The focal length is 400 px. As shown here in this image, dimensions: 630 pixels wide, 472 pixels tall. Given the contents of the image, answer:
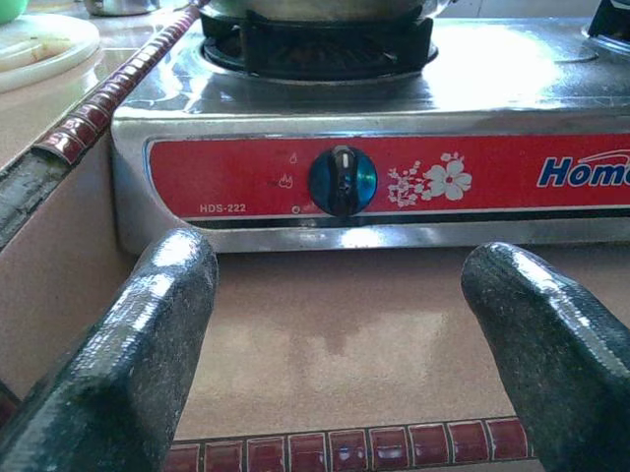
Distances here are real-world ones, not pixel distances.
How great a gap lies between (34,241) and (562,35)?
505 mm

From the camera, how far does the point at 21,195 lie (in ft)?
0.57

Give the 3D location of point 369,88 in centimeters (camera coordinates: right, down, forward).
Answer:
(3.6, -10.4, 28.4)

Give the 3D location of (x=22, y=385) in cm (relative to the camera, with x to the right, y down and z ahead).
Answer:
(-12.0, 6.2, 16.0)

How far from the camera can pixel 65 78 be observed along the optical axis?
282 mm

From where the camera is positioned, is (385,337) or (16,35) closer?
(385,337)

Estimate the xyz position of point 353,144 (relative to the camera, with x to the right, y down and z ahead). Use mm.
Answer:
(22, -56, 245)

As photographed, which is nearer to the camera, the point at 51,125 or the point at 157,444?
the point at 157,444

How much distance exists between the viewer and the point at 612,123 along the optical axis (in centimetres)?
25.6

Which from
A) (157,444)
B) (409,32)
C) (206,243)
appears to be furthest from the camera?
(409,32)

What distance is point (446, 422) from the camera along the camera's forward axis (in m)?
0.20

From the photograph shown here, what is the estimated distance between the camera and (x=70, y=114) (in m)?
0.23

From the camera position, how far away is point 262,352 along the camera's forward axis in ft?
0.75

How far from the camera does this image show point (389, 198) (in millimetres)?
251

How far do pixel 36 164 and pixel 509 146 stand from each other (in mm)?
264

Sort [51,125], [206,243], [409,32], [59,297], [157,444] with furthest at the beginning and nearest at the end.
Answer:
[409,32] > [51,125] > [59,297] > [206,243] > [157,444]

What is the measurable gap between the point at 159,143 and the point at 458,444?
0.762 feet

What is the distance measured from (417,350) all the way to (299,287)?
0.09 m

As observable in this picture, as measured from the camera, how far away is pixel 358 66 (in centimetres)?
29.3

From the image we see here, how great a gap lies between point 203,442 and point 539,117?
270 mm

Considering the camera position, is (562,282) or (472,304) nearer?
(562,282)

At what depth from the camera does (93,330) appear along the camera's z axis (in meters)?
0.06

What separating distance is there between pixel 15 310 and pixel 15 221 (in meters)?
0.04
